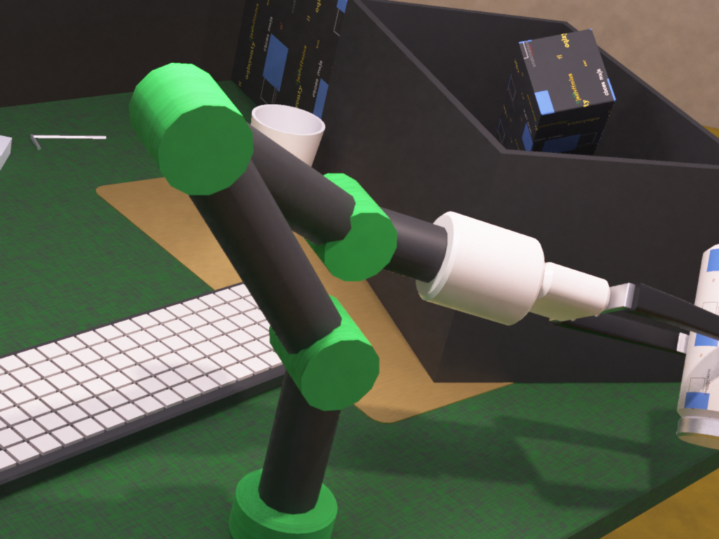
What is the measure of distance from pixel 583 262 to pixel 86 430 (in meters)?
0.448

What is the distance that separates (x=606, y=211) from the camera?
3.693 ft

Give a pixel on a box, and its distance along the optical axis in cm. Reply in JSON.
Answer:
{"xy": [557, 96], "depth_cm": 116.3}

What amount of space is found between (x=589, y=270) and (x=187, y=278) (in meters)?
0.364

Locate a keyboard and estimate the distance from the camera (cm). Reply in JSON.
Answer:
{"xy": [129, 382], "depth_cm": 102.5}

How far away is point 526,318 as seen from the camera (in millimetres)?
1157

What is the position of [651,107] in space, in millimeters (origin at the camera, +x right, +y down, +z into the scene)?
(285, -158, 1302)

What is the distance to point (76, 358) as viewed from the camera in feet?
3.412

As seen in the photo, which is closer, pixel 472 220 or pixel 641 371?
pixel 472 220

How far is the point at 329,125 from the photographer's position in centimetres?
140.3

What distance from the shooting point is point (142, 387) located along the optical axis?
3.359 feet

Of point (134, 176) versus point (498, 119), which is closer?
point (134, 176)

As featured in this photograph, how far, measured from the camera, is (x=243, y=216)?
762mm

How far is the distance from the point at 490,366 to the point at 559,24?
0.465 meters

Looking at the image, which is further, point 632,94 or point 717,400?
point 632,94

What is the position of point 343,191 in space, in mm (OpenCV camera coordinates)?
(-11, -52, 890)

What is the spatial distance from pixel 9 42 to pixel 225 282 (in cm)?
54.8

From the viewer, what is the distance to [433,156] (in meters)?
1.172

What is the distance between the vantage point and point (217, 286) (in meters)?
1.224
